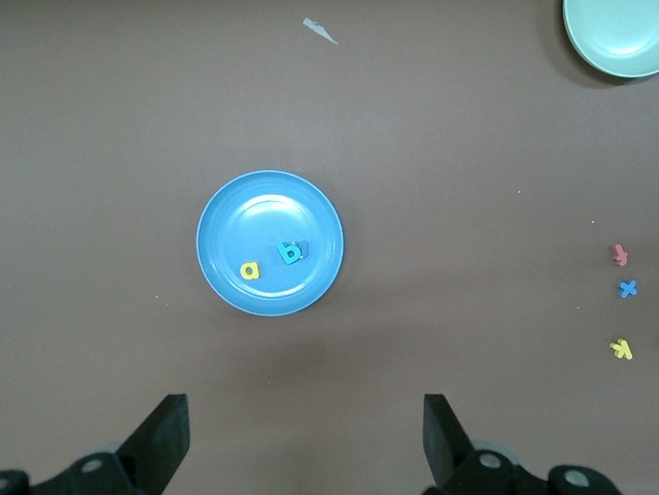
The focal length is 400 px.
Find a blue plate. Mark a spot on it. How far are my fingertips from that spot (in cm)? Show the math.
Where the fingertips would meet: pixel (307, 403), depth ~ 16.4 cm
Blue plate: pixel (269, 219), depth ~ 55.0 cm
Ahead = object depth - fingertip depth = 55.0 - 16.4 = 38.6 cm
Right of the fingertips ~ -7.7 cm
Down from the fingertips ~ -10.8 cm
Total distance = sqrt(ahead**2 + right**2 + down**2) = sqrt(38.6**2 + (-7.7)**2 + (-10.8)**2) = 40.8 cm
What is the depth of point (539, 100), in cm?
55.8
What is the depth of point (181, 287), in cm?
56.3
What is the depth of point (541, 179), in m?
0.57
